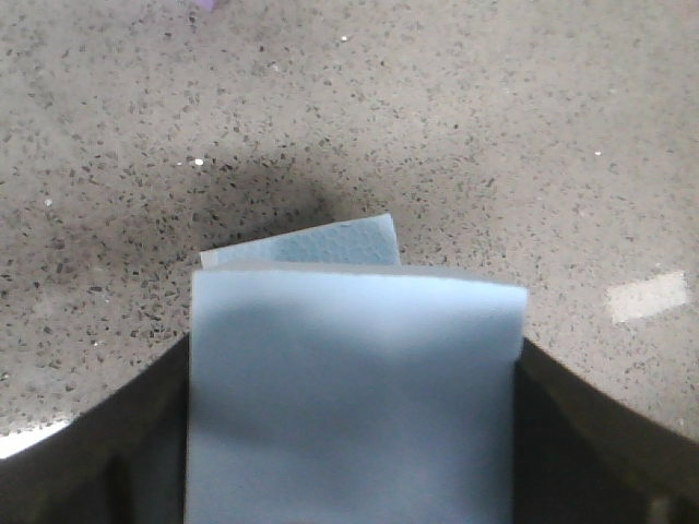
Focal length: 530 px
Operator: what depth is the spot at pixel (217, 45) at
Report lengths in inches.
Robot: 8.7
Operator: When you look at this picture and think about how far things are from the camera, which would you say is nearer, the spot at pixel (142, 461) or the spot at pixel (402, 50)?
Robot: spot at pixel (142, 461)
Operator: In this picture, how far from the camera is the spot at pixel (334, 97)? Report lengths in inches.
Robot: 9.3
Operator: Judging by depth only, is the spot at pixel (293, 481) nearer to the viewer than the spot at pixel (624, 173)?
Robot: Yes
Operator: How far does the spot at pixel (495, 30) lie from the point of view of this shot? Report lengths in inches.
Robot: 10.5
Operator: how far is it the spot at pixel (495, 30) to the spot at pixel (142, 461)
Report lengths in inches.
Robot: 10.0
